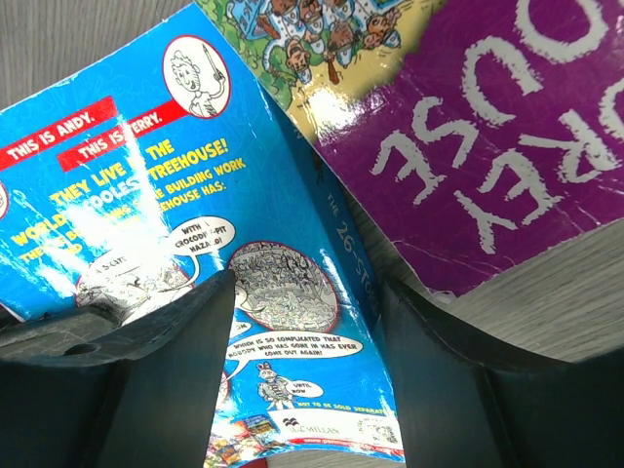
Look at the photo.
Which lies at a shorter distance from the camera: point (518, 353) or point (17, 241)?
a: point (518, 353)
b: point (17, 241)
a: point (518, 353)
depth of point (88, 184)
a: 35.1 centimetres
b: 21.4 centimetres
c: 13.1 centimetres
c: 13.1 centimetres
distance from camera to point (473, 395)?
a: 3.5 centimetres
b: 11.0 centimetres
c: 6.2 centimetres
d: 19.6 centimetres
c: 6.2 centimetres
